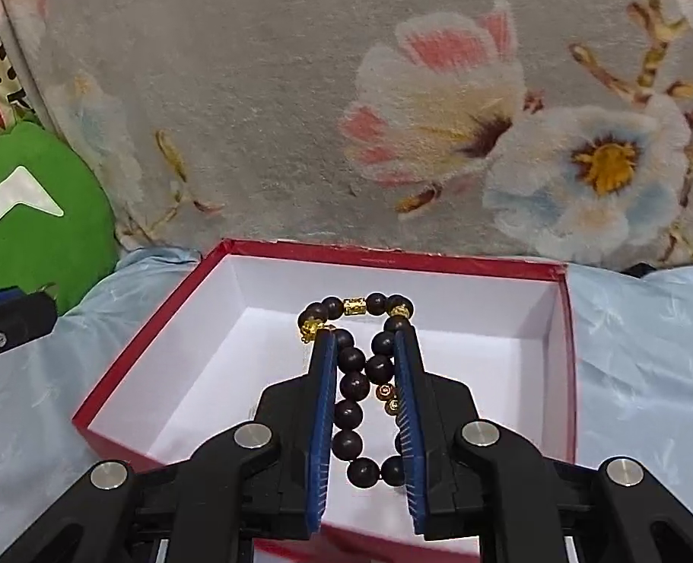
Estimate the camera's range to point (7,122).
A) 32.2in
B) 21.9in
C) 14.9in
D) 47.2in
B)
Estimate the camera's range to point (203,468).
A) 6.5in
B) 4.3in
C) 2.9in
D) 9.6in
C)
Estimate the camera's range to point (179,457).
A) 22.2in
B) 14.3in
B)
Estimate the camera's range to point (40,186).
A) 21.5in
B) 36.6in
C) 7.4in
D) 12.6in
A)
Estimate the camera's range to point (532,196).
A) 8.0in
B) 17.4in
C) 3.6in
B)
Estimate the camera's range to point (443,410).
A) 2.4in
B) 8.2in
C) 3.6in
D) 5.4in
C)
